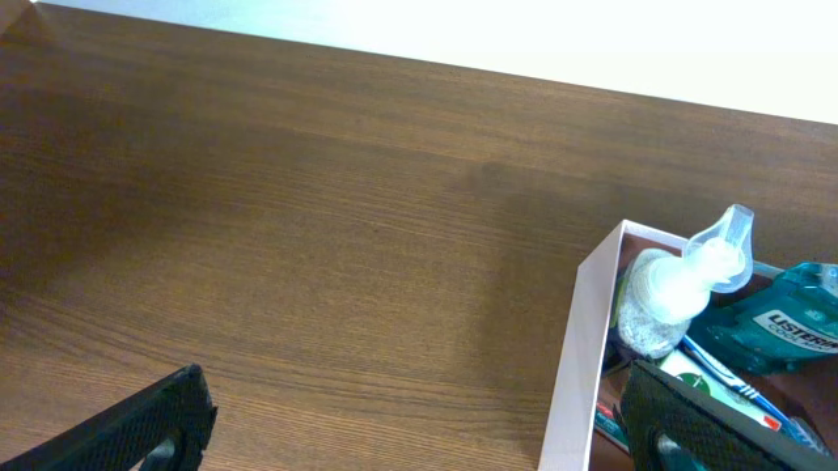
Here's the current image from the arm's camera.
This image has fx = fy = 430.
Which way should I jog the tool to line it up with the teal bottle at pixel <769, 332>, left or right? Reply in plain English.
That's right.
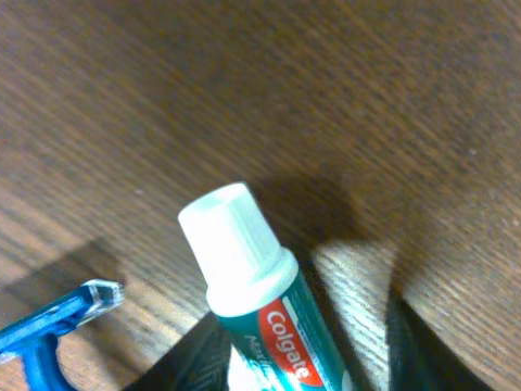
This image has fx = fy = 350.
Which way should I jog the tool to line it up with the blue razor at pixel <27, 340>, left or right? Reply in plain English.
That's left.
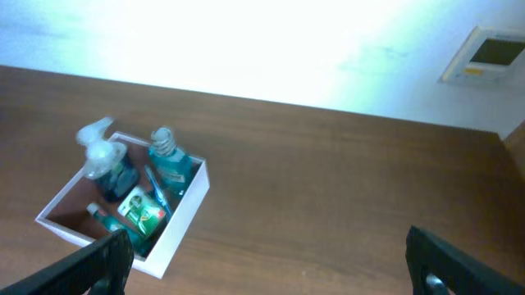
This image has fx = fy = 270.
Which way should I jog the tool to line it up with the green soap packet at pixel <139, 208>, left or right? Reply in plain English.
That's left.
